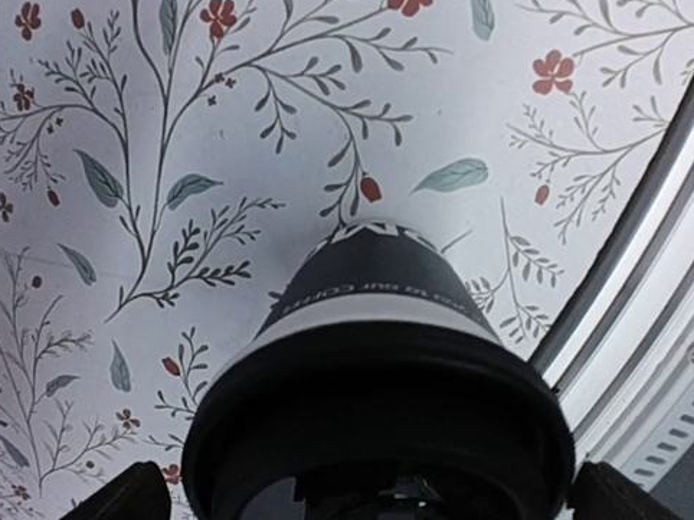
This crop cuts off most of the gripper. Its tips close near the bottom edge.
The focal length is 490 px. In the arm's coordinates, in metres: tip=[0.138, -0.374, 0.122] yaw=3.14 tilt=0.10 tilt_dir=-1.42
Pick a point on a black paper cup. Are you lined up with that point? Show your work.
Black paper cup: pixel (377, 453)
Spot straight below the gripper: (370, 496)
Error right in the image ~ 0.001 m
Error up in the image ~ 0.022 m
Image right, in the arm's axes = (cos(yaw), sin(yaw)) = (cos(3.14), sin(3.14)) = (-1.000, 0.002)
Image up, in the arm's axes = (-sin(yaw), cos(yaw)) = (-0.002, -1.000)
Move = error right * image right + error up * image up = 0.001 * (-1.000, 0.002) + 0.022 * (-0.002, -1.000) = (-0.001, -0.022) m
Goal = tip + move = (0.138, -0.374) + (-0.001, -0.022) = (0.137, -0.396) m
Length of the move = sqrt((-0.001)**2 + (-0.022)**2) = 0.022 m
Lined up (within 0.02 m)? 0.022 >= 0.02, so no
